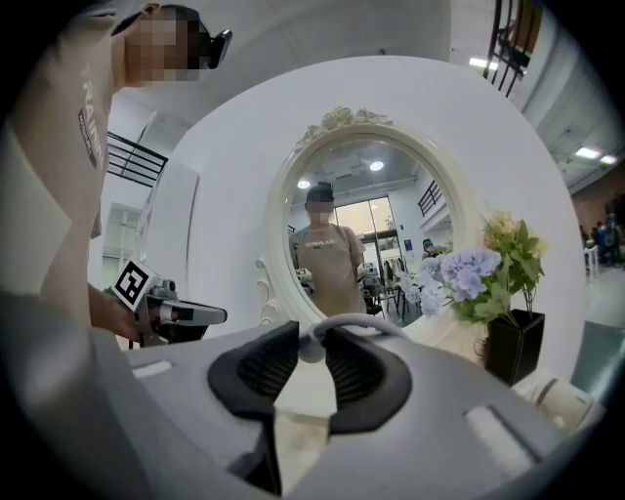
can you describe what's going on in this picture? a person in a beige t-shirt and a cap stands on the left, in a bright indoor space with white walls and black railings. in front of the gripper there's a white vanity with an ornate oval frame and some flowers beside it. more people can be seen in the background on the far right.
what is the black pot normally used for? holding plants or flowers
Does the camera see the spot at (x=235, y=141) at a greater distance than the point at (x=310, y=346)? yes
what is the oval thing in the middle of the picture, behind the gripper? a mirror with an ornate cream frame
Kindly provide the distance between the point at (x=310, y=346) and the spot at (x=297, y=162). 48 cm
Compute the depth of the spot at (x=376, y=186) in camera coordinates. 38 cm
